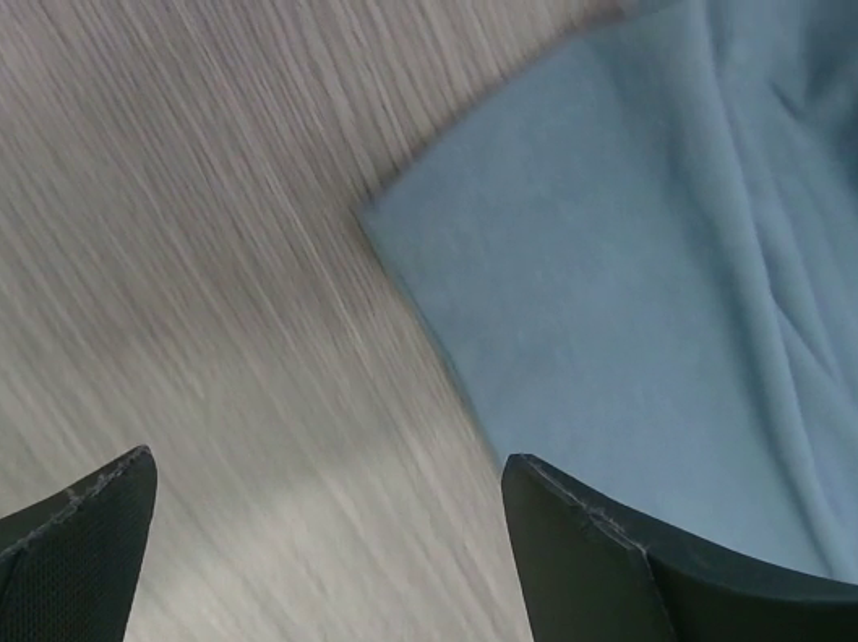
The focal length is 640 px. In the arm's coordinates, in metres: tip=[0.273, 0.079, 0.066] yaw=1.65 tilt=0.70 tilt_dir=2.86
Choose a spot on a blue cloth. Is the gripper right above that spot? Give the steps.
Blue cloth: pixel (626, 250)
Spot straight below the gripper: (286, 414)
Offset right in the image ≈ 0.119 m
Offset up in the image ≈ 0.050 m
Image right, in the arm's axes = (cos(yaw), sin(yaw)) = (cos(1.65), sin(1.65)) = (-0.079, 0.997)
Image up, in the arm's axes = (-sin(yaw), cos(yaw)) = (-0.997, -0.079)
Move = offset right × image right + offset up × image up = 0.119 × (-0.079, 0.997) + 0.050 × (-0.997, -0.079) = (-0.059, 0.115) m
Target = tip + move = (0.273, 0.079) + (-0.059, 0.115) = (0.214, 0.194) m
Length of the move = √((-0.059)² + 0.115²) = 0.129 m
Lined up (within 0.02 m)? 0.129 ≥ 0.02, so no
